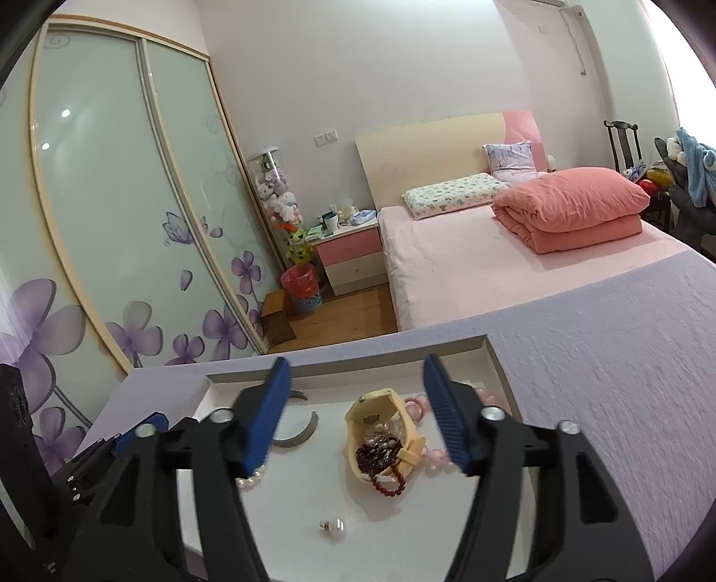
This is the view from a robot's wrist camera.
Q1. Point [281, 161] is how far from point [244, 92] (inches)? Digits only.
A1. 28.1

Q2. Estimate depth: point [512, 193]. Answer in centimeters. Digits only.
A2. 105.5

